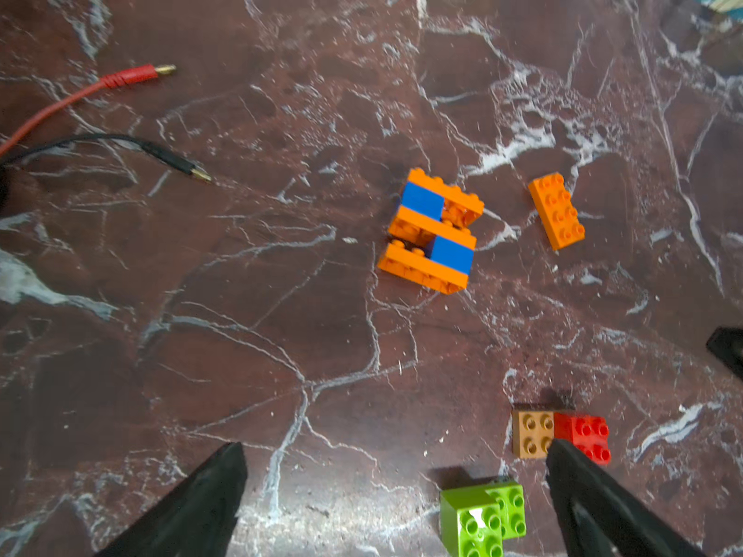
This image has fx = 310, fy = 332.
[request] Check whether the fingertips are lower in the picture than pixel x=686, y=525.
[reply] No
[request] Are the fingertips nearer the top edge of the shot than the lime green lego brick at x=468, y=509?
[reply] Yes
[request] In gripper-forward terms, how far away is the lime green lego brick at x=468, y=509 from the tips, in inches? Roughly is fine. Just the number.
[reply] 2
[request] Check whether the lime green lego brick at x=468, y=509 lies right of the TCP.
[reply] Yes
